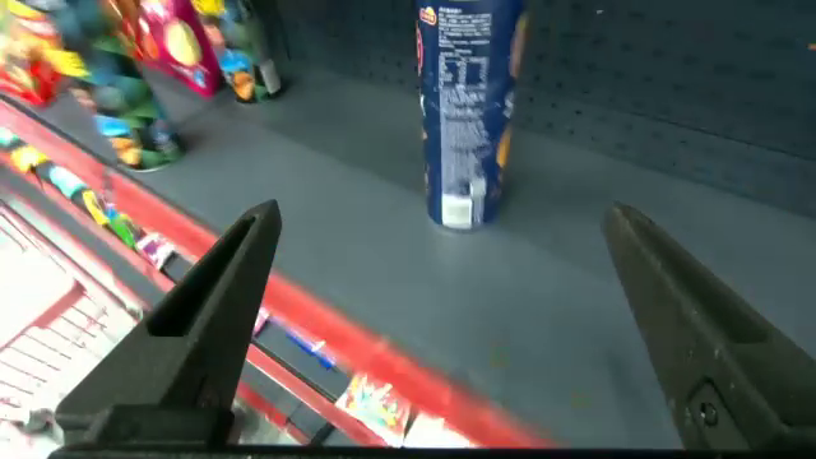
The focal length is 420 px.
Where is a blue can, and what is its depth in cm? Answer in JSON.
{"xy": [471, 109], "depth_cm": 25.4}
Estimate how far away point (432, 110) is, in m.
0.265
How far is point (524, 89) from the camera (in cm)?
44.8
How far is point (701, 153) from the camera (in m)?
0.383
